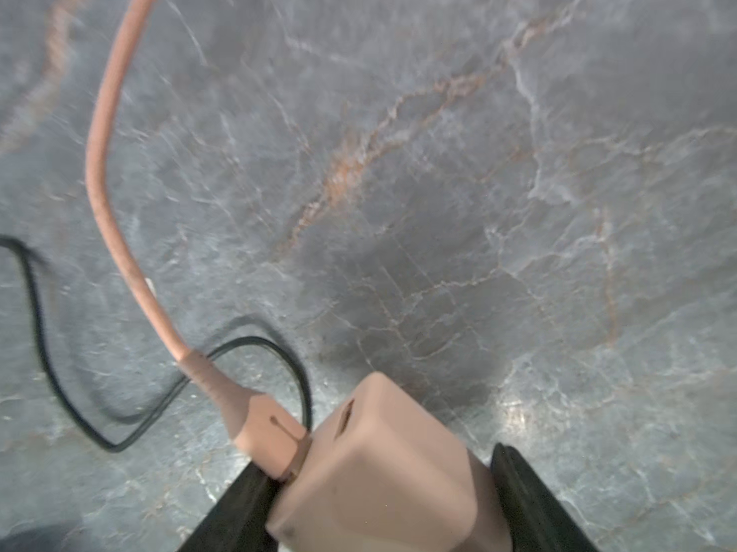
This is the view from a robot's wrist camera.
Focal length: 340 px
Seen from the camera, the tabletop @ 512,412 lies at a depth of 114 millimetres.
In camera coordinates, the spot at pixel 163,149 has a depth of 122 millimetres.
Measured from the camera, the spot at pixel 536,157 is 102 millimetres away.
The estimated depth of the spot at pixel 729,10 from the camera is 89 millimetres.
